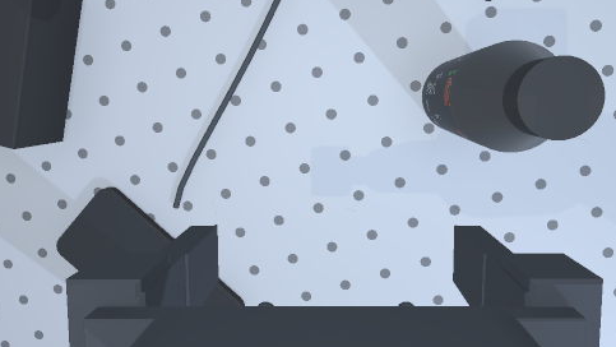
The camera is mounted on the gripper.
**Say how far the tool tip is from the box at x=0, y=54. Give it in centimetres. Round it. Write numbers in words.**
twenty-five centimetres

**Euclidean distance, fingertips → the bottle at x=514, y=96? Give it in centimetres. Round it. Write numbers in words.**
nine centimetres

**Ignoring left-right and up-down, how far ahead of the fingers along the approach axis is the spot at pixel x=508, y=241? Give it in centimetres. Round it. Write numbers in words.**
eleven centimetres

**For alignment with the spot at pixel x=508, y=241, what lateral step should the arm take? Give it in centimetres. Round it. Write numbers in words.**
right by thirteen centimetres

